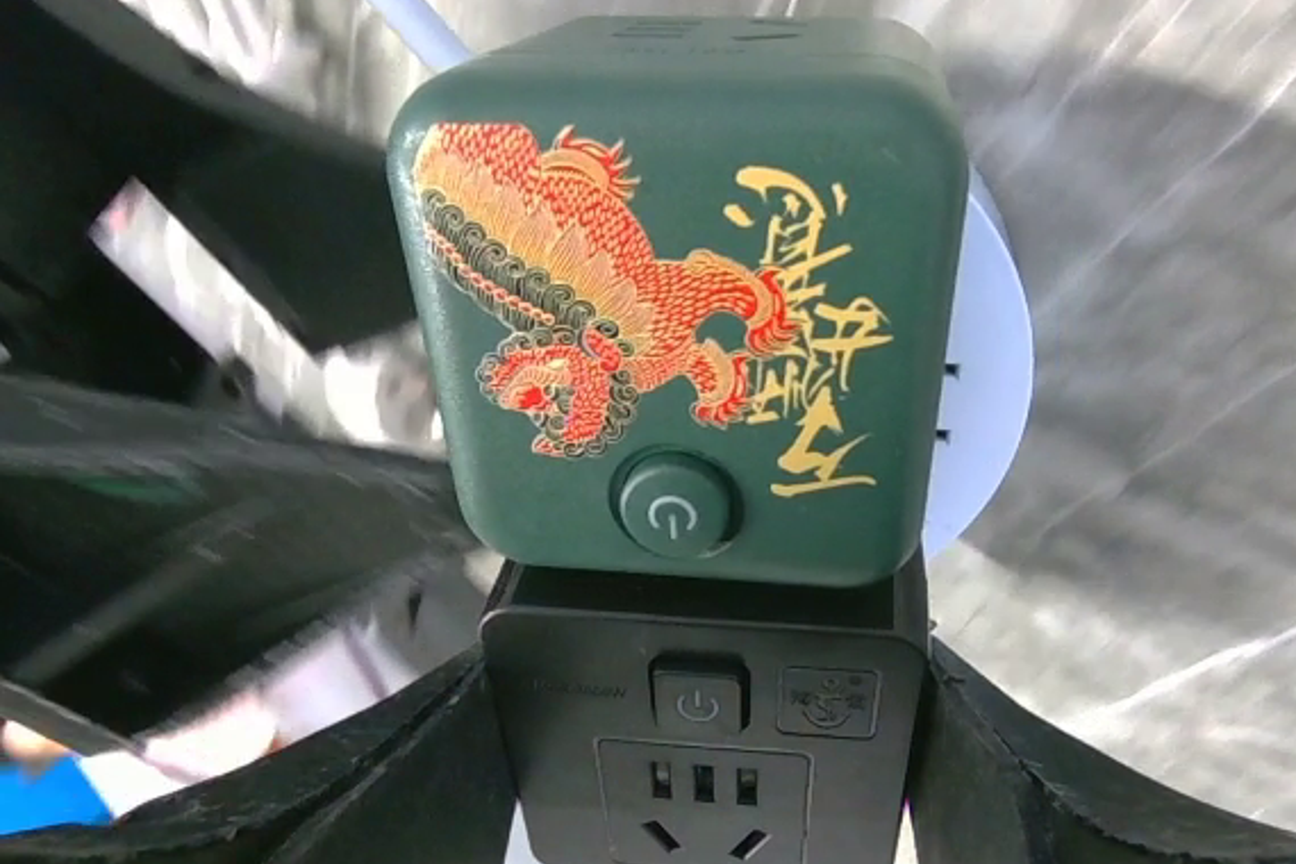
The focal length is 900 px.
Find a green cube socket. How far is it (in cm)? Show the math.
Pixel: (678, 230)
Edges: (419, 302), (949, 302)
Apparent size = 949 − 419 = 530 px
Real size ≈ 5.4 cm
Depth = focal length × real size ÷ apparent size = 900 × 5.4 ÷ 530 = 9.2 cm
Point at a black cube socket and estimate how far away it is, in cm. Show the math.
Pixel: (705, 730)
Edges: (505, 733), (912, 724)
Apparent size = √((912 − 505)² + (733 − 724)²) = 407 px
Real size ≈ 5.7 cm
Depth = focal length × real size ÷ apparent size = 900 × 5.7 ÷ 407 = 12.6 cm
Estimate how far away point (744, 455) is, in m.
0.097
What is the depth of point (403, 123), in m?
0.084
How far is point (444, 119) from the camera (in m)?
0.083
